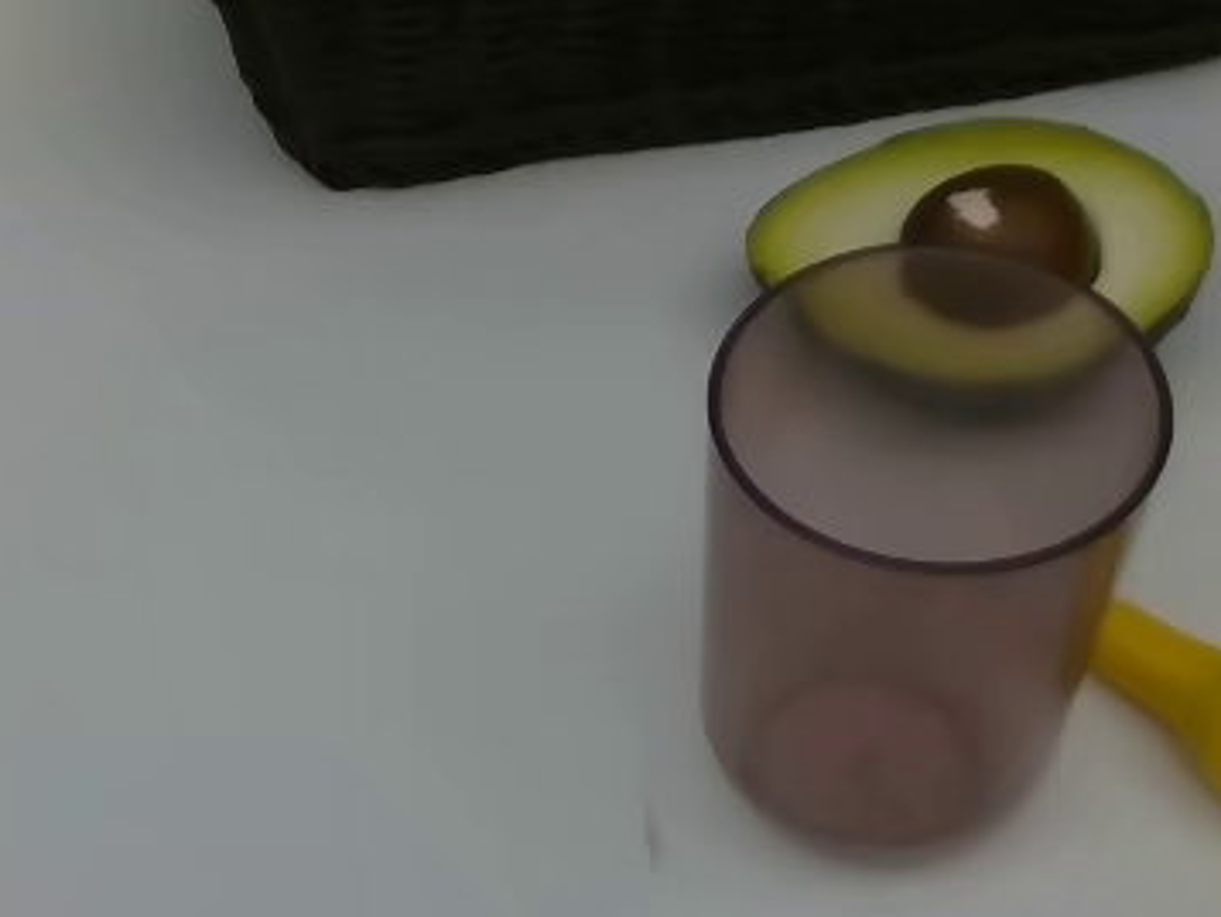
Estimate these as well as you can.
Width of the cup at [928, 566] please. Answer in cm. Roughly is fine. Around 7 cm, I'd say.
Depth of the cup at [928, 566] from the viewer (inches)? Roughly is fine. I'd say 12 in.
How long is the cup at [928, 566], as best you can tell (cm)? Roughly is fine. around 10 cm
